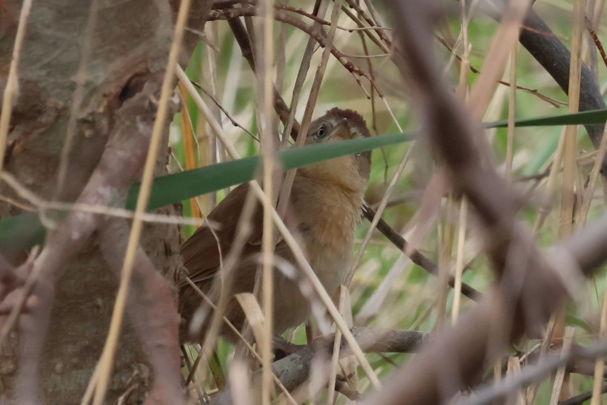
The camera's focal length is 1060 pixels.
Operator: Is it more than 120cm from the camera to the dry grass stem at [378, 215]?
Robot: no
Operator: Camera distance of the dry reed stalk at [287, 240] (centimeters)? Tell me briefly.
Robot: Looks like 42.0cm.
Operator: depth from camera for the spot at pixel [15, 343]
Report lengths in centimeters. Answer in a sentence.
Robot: The spot at pixel [15, 343] sits about 41.0cm away.
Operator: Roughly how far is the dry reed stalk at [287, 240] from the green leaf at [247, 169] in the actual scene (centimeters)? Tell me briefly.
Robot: 3.9cm
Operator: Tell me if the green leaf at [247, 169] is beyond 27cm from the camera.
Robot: yes
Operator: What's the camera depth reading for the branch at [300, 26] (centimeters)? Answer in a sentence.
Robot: It's roughly 54.6cm from the lens.
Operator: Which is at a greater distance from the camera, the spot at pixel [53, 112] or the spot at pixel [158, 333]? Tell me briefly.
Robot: The spot at pixel [53, 112], by depth.
